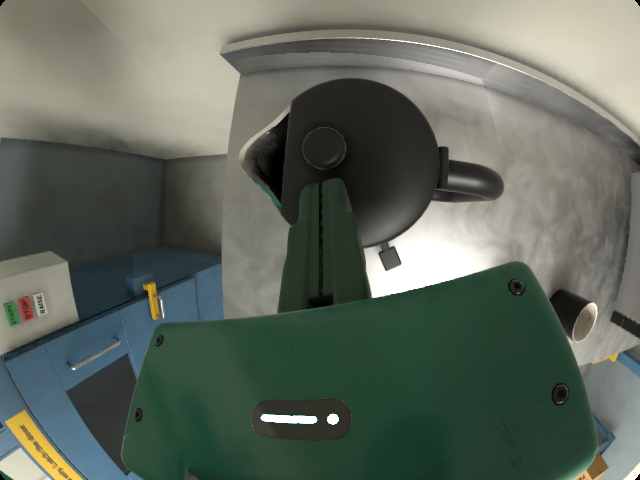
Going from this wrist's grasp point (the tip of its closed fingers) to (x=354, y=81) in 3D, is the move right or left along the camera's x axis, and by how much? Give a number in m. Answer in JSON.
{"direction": "right", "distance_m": 0.019}

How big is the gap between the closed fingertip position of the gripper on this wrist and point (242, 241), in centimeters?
29.7

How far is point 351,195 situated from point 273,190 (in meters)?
0.063

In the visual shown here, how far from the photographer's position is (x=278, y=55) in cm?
30.4

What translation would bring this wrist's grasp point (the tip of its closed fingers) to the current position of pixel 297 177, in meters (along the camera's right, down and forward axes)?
(-0.018, -0.004, 0.005)

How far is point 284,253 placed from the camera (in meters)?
0.390

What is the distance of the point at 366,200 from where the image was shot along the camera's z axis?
139mm

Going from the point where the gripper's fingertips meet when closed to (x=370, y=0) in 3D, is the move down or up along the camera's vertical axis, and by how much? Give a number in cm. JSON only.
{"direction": "up", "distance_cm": 27.4}

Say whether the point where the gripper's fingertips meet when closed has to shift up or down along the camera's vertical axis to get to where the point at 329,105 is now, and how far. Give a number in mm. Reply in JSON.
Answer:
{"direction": "up", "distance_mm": 51}

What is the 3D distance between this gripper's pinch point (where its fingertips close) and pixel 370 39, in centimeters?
27.6

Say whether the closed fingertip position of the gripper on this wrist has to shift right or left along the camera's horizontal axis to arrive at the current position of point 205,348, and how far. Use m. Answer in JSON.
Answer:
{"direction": "left", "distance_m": 0.032}

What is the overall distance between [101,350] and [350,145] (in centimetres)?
81.6

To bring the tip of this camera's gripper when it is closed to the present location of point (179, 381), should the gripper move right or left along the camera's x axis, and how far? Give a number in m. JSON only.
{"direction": "left", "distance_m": 0.039}

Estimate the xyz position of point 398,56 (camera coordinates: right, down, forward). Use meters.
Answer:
(0.120, -0.281, 0.277)

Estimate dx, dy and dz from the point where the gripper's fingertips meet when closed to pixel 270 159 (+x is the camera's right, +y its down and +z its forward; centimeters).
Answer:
(-4.4, -3.0, 4.0)

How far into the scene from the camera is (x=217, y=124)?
2.481ft

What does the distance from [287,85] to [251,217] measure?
241 millimetres

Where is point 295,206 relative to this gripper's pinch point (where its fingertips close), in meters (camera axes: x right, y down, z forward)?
(-0.019, 0.014, 0.008)

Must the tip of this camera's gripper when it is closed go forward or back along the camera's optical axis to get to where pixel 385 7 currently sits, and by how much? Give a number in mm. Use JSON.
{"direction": "forward", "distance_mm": 59}

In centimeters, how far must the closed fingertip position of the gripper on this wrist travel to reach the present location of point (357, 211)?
2.6
